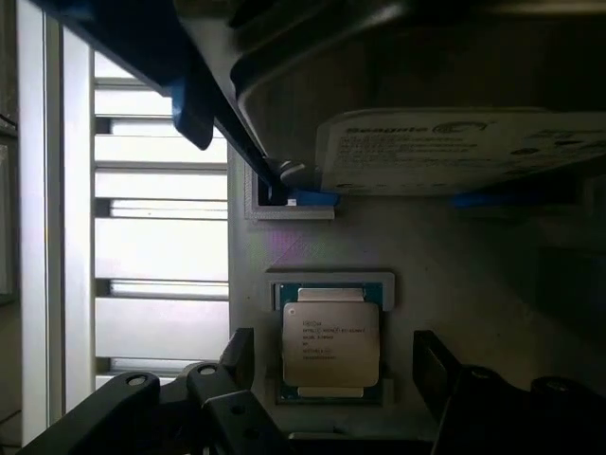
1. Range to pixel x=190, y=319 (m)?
0.183 meters
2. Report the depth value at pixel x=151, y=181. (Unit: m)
0.181 meters
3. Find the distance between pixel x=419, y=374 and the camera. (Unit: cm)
13.7 centimeters
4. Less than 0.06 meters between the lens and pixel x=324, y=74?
yes
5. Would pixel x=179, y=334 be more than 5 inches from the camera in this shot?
yes
